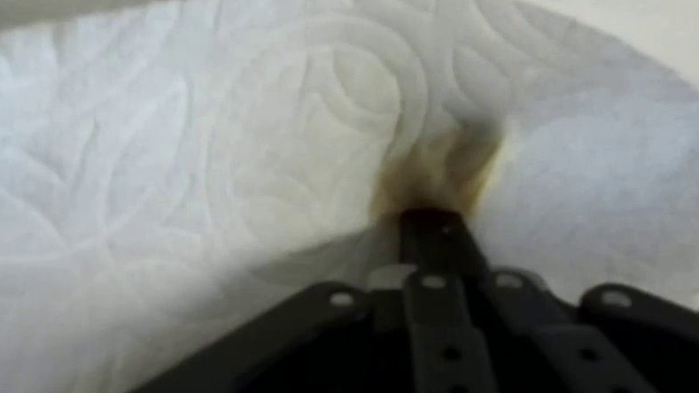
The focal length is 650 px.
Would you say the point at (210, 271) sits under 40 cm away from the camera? yes
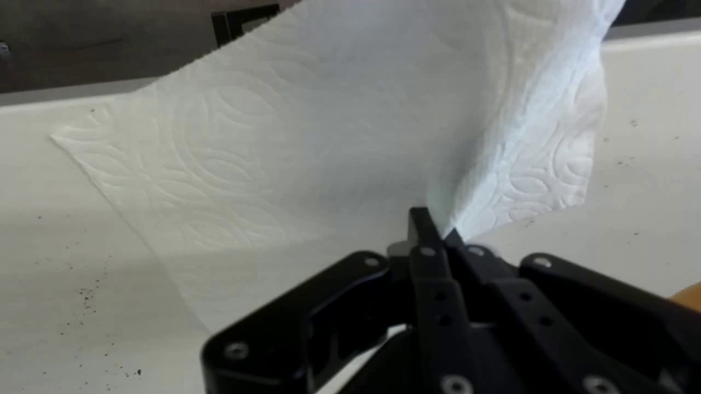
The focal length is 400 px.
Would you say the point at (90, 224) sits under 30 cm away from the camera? yes
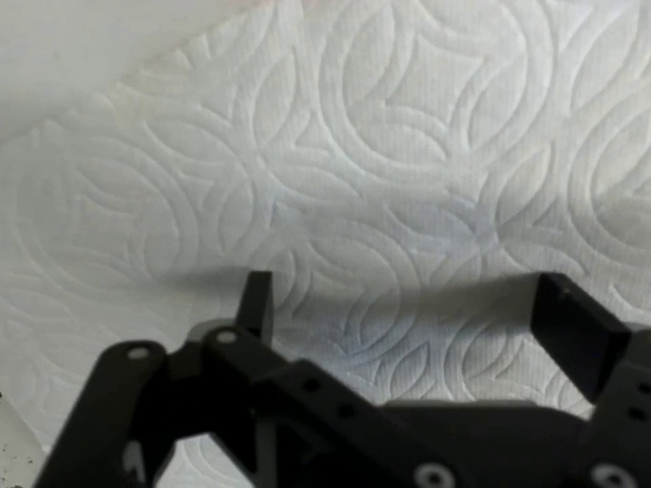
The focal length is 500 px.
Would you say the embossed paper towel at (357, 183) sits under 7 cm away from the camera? no
